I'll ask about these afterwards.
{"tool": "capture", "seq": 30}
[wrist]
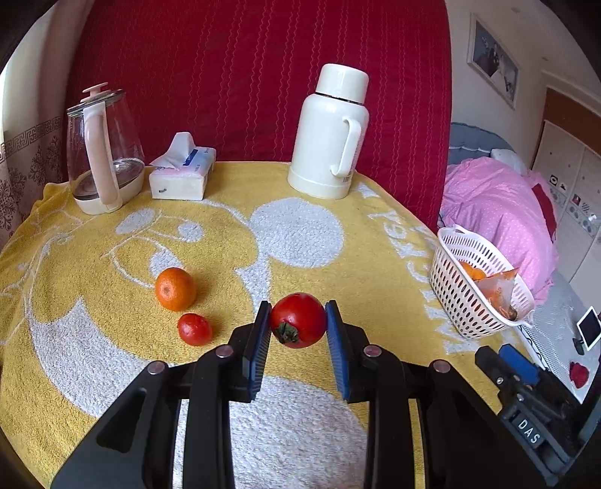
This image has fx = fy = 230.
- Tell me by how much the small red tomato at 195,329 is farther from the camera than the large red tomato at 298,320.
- 57 mm
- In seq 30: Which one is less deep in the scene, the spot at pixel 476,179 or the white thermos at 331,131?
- the white thermos at 331,131
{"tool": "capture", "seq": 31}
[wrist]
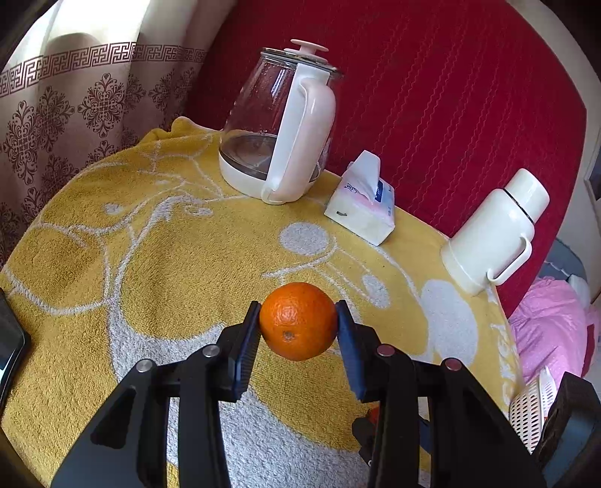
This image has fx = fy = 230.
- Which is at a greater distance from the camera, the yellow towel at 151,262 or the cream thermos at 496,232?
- the cream thermos
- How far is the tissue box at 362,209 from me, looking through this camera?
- 290 mm
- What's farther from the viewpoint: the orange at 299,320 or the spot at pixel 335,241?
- the spot at pixel 335,241
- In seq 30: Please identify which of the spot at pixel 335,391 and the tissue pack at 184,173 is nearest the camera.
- the spot at pixel 335,391
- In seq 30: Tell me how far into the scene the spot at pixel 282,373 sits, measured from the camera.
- 169 mm
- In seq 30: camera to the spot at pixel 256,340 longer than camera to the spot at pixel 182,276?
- no
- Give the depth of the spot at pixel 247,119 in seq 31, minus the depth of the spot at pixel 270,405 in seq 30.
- 92 mm
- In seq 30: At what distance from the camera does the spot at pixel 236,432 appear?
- 123 mm
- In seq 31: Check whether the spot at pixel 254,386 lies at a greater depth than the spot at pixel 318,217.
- no
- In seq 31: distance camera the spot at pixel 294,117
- 196 mm
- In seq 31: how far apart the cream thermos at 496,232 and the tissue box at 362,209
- 244 mm
